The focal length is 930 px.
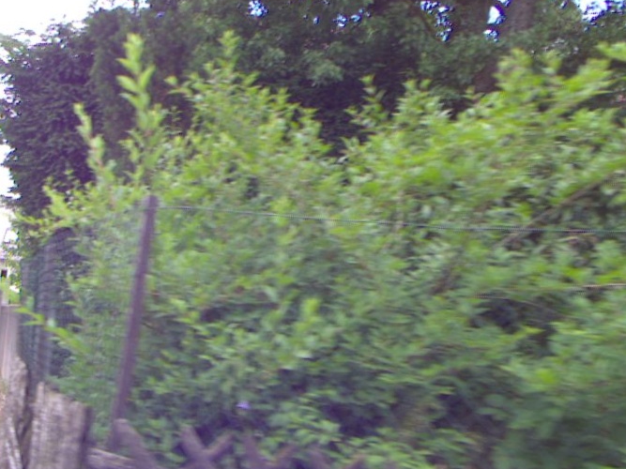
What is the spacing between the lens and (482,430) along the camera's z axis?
3868 millimetres

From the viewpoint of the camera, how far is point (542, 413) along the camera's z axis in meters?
3.37

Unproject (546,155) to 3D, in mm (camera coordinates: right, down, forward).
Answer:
(775, -247, 3465)

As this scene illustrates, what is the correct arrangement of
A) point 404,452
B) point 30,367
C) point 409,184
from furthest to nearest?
point 30,367, point 409,184, point 404,452

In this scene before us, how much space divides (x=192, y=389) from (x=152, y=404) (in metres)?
0.22

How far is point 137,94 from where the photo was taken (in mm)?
3419

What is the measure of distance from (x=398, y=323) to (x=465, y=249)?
1.44ft

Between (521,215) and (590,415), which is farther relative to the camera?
(521,215)

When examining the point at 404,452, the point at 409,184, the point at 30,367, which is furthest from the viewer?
the point at 30,367

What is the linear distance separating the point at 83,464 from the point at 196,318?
88cm

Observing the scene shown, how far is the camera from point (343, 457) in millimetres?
3396

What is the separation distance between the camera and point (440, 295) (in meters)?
4.01

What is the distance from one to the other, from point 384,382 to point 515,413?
1.61 ft

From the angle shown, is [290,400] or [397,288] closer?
[290,400]

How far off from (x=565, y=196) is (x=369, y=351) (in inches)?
38.4

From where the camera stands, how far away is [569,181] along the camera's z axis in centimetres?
419

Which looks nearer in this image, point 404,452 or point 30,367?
point 404,452

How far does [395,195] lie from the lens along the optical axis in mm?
3865

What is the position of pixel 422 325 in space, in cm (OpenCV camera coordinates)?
(41, 34, 368)

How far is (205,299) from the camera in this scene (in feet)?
11.5

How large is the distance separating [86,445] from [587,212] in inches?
99.0

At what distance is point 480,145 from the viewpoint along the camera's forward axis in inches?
172

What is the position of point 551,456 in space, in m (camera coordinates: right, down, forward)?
(0.82, 0.75, 3.40)
